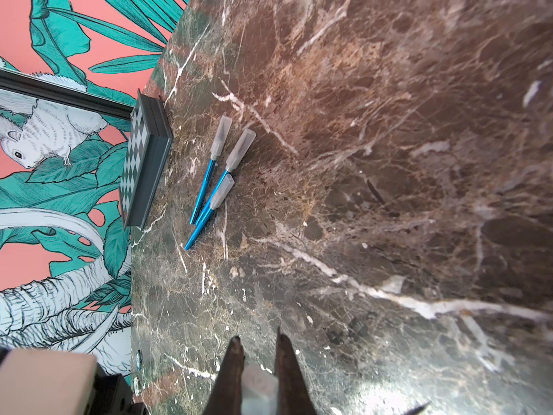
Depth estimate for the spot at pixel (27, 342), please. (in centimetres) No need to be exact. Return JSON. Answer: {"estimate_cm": 47}
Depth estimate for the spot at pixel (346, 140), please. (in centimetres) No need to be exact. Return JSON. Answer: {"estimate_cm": 16}
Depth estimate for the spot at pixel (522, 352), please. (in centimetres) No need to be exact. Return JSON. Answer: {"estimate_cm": 10}
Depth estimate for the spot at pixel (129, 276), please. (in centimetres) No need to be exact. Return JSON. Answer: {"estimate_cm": 62}
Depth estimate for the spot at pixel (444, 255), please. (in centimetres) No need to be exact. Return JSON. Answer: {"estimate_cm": 12}
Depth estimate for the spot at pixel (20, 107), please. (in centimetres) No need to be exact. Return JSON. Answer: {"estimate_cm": 51}
